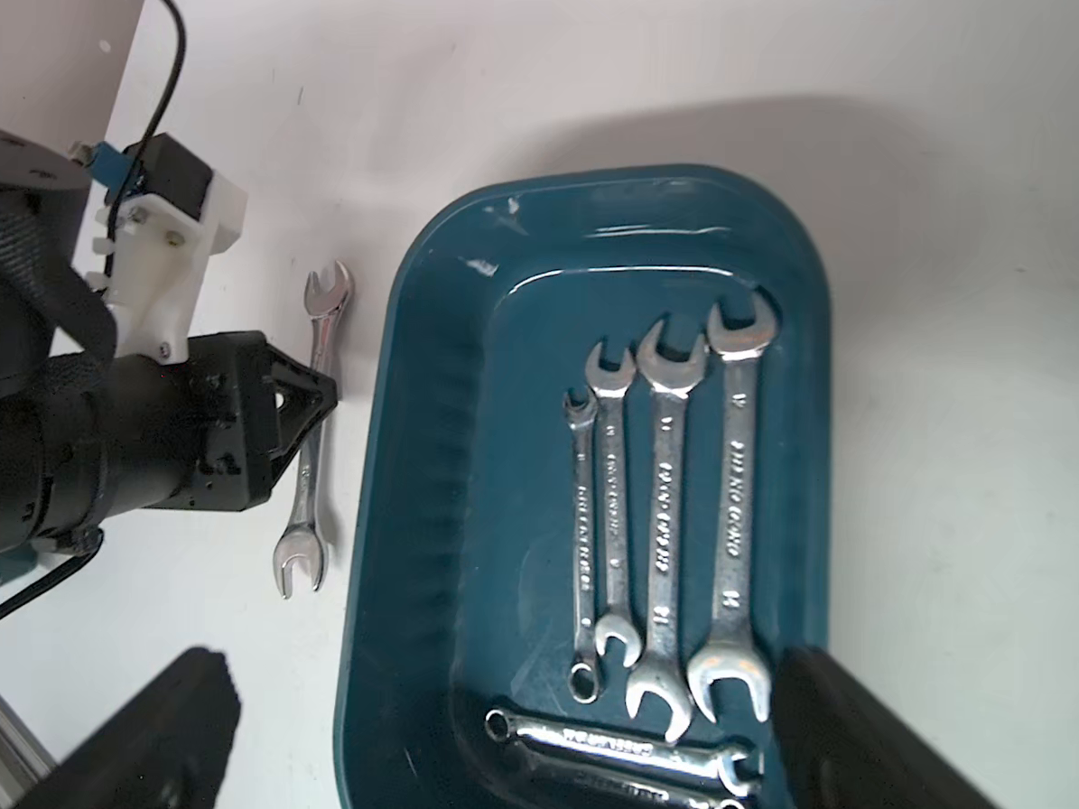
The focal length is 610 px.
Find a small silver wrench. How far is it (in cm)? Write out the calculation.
Pixel: (702, 762)
Edges: (488, 711), (737, 769)
Size in the image = sqrt((737 - 488)**2 + (769 - 711)**2) = 256 px
True size ~ 10.0 cm
Distance = focal length * true size / size in the image = 610 * 10.0 / 256 = 23.8 cm
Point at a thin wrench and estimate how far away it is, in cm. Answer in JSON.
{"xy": [611, 383], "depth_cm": 26.4}
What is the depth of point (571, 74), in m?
0.307
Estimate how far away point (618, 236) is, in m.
0.253
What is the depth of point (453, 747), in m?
0.264
